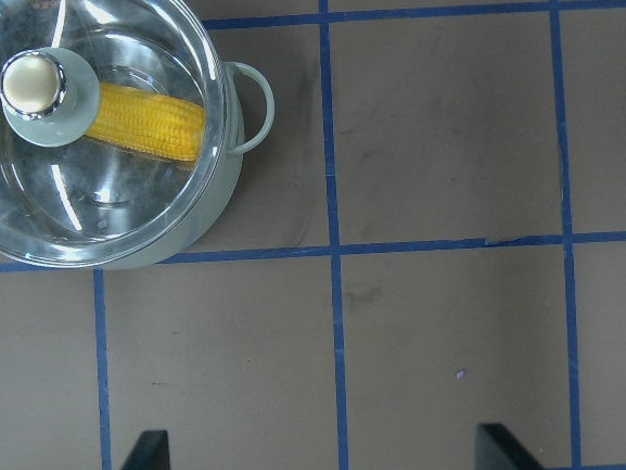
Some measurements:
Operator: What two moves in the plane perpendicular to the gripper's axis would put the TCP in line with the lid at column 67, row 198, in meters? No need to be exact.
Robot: Left: 0.20 m, up: 0.08 m.
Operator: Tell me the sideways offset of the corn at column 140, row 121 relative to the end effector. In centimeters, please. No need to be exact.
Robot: Left: 13 cm.
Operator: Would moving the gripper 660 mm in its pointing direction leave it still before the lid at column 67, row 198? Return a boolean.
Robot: False
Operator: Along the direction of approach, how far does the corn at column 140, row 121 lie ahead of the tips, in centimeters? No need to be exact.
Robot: Approx. 28 cm.
